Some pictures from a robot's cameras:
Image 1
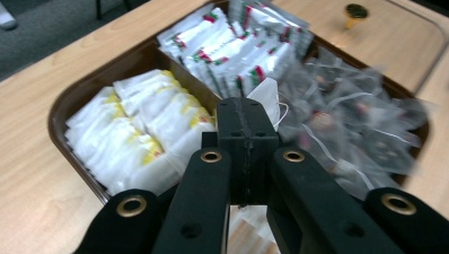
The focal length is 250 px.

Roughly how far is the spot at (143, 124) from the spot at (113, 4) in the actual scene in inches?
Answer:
59.3
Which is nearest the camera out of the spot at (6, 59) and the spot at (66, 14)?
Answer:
spot at (6, 59)
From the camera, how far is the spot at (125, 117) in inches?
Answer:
9.2
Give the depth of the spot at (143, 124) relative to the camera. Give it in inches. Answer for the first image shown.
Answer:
9.0
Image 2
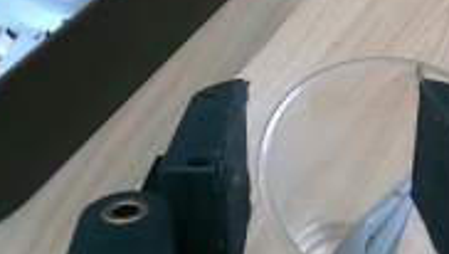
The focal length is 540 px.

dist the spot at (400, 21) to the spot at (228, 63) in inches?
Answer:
3.7
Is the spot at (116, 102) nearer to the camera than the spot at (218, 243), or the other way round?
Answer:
spot at (218, 243)
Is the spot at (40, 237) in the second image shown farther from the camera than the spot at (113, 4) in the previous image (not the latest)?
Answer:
No
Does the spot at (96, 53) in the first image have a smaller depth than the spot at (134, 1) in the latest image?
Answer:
No
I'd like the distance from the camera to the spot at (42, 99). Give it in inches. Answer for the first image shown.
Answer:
10.7
